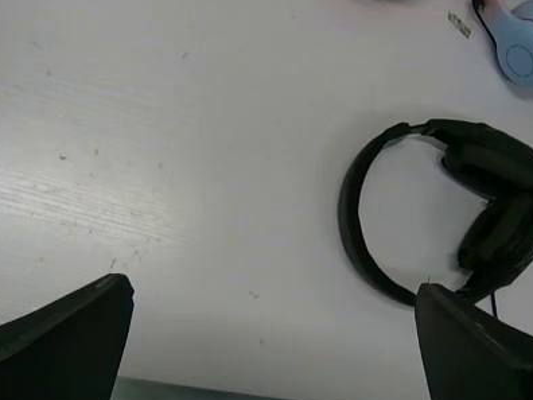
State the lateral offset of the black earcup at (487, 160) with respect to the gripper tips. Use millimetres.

Right 173 millimetres.

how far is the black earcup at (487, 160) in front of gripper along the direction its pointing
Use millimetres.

256 millimetres.

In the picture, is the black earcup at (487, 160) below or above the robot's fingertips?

Above.

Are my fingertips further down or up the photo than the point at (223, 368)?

Up.

